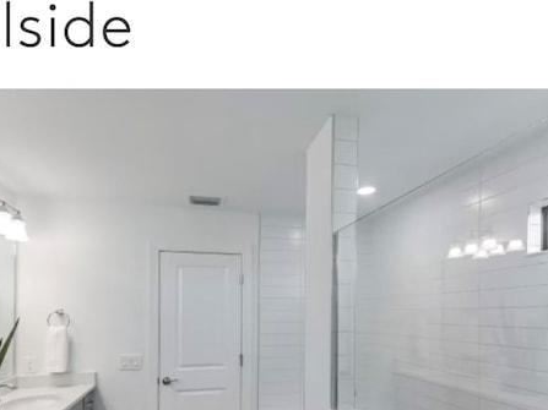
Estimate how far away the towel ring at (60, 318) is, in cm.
317.4
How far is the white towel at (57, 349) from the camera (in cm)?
303.3
